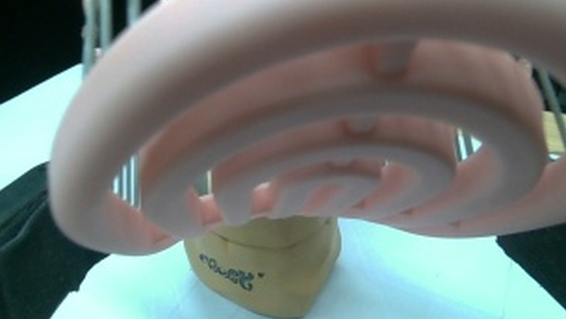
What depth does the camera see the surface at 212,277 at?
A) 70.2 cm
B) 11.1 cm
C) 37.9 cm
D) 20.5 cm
D
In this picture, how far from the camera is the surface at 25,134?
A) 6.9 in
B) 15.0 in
B
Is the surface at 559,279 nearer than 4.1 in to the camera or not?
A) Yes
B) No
A
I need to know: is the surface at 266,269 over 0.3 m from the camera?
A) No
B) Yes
A
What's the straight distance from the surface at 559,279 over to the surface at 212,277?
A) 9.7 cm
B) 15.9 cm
B
